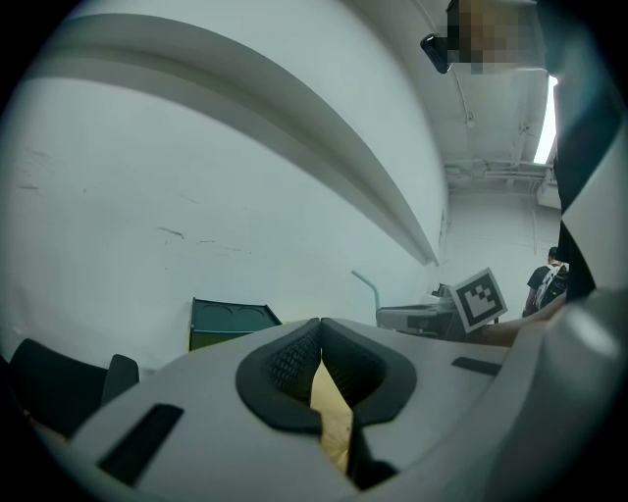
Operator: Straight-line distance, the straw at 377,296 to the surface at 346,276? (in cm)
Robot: 41.9 cm
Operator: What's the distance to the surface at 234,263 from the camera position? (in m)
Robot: 0.417 m
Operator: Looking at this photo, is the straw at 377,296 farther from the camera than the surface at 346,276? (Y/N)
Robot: Y
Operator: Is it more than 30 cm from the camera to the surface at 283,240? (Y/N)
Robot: Y
